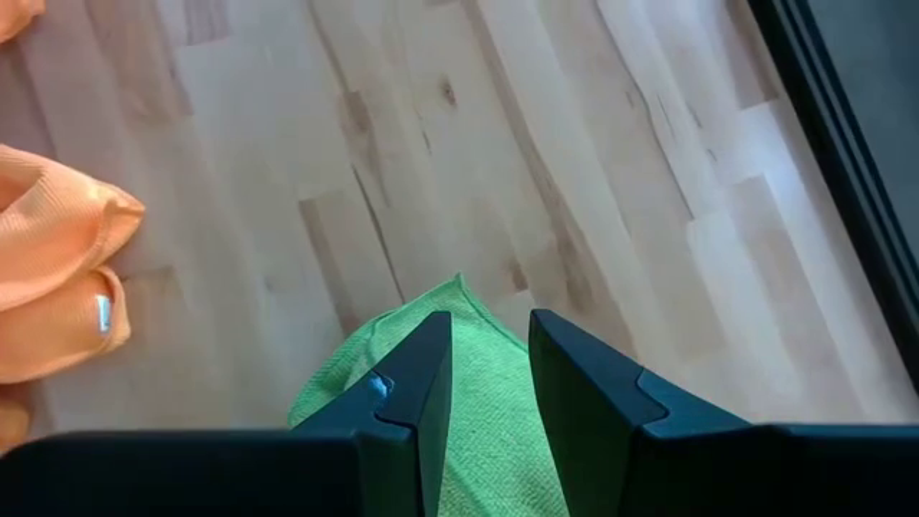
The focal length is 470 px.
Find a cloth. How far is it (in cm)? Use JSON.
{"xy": [72, 216], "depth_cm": 26.8}
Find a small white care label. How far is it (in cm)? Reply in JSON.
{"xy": [104, 302], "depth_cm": 27.1}
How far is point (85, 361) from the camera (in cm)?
28.8
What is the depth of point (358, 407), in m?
0.063
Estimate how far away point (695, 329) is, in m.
0.352
